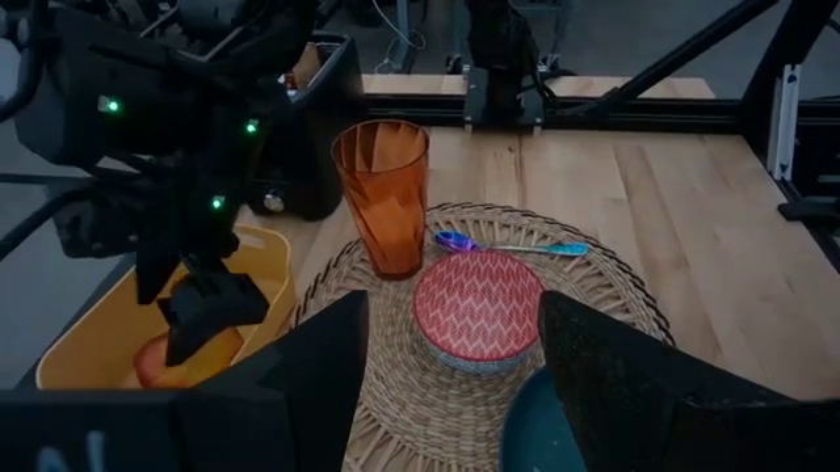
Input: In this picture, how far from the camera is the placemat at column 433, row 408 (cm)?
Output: About 37.6 centimetres
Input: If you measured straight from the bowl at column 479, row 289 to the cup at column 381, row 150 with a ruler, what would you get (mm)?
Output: About 171 millimetres
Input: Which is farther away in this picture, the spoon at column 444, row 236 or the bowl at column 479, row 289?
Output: The spoon
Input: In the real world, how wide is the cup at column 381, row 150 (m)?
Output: About 0.075 metres
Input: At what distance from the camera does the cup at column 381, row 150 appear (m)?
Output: About 0.434 metres
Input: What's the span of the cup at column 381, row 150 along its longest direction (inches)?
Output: About 6.6 inches
